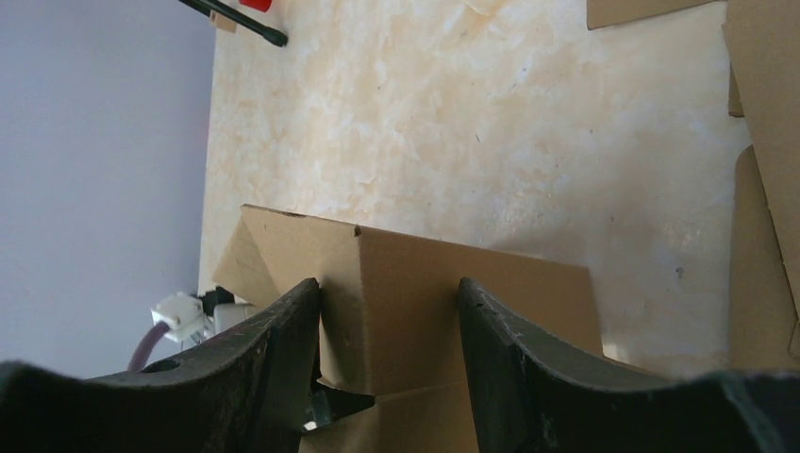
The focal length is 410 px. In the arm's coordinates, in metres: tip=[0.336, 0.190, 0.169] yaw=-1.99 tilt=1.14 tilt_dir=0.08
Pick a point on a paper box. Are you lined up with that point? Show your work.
Paper box: pixel (387, 274)
Going straight down, the gripper lands at: (389, 285)
Error right in the picture: about 0.013 m
Error up in the picture: about 0.006 m
Picture right, in the arm's axes = (cos(yaw), sin(yaw)) = (cos(-1.99), sin(-1.99)) = (-0.407, -0.913)
Picture up, in the arm's axes = (-sin(yaw), cos(yaw)) = (0.913, -0.407)
Move = error right * picture right + error up * picture up = 0.013 * (-0.407, -0.913) + 0.006 * (0.913, -0.407) = (0.000, -0.014) m
Target = tip + move = (0.336, 0.190) + (0.000, -0.014) = (0.336, 0.176) m
Length of the move = sqrt(0.000^2 + (-0.014)^2) = 0.014 m
Lined up (within 0.02 m)? 0.014 < 0.02, so yes
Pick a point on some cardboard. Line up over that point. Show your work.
Cardboard: pixel (762, 306)
Going straight down, the gripper lands at: (389, 285)
Error right in the picture: about 0.091 m
Error up in the picture: about -0.013 m
Picture right, in the arm's axes = (cos(yaw), sin(yaw)) = (cos(-1.99), sin(-1.99)) = (-0.407, -0.913)
Picture up, in the arm's axes = (-sin(yaw), cos(yaw)) = (0.913, -0.407)
Move = error right * picture right + error up * picture up = 0.091 * (-0.407, -0.913) + (-0.013) * (0.913, -0.407) = (-0.049, -0.078) m
Target = tip + move = (0.336, 0.190) + (-0.049, -0.078) = (0.287, 0.112) m
Length of the move = sqrt((-0.049)^2 + (-0.078)^2) = 0.092 m
Already lined up (within 0.02 m)? 0.092 >= 0.02, so no
